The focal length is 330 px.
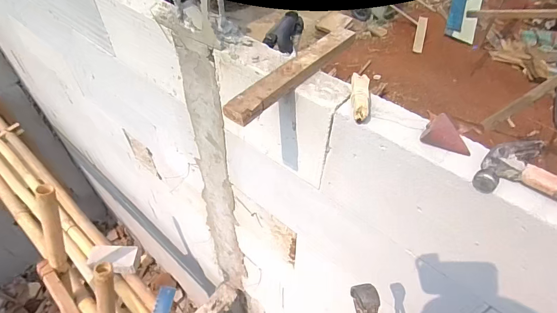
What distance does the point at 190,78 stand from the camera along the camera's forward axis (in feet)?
2.39

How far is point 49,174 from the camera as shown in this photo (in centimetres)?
191.9

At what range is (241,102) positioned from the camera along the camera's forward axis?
46.8 centimetres

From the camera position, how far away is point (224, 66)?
0.62 m

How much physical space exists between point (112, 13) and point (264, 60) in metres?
0.48

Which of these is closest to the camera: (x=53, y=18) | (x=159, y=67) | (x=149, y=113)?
(x=159, y=67)

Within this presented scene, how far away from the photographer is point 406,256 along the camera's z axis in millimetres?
572

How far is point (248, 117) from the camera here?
460 millimetres

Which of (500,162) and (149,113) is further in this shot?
(149,113)

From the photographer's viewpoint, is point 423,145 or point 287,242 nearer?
point 423,145

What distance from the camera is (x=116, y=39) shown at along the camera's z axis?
0.91 meters

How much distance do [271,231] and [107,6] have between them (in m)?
0.69

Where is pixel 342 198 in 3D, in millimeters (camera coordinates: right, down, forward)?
(115, 76, 604)

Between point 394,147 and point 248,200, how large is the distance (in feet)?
1.73

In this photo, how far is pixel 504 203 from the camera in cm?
38.8

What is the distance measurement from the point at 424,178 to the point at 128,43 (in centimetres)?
79.2

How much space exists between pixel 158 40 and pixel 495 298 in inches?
30.44

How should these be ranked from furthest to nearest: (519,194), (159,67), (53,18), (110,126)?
1. (110,126)
2. (53,18)
3. (159,67)
4. (519,194)

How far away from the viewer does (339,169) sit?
0.56 m

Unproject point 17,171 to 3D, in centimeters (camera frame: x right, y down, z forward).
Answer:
(-161.4, 9.1, 206.5)

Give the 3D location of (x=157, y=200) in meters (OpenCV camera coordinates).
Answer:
(-0.627, 0.228, 1.738)

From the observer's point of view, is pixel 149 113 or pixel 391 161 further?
pixel 149 113

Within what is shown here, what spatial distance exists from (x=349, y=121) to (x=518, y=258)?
0.28 metres
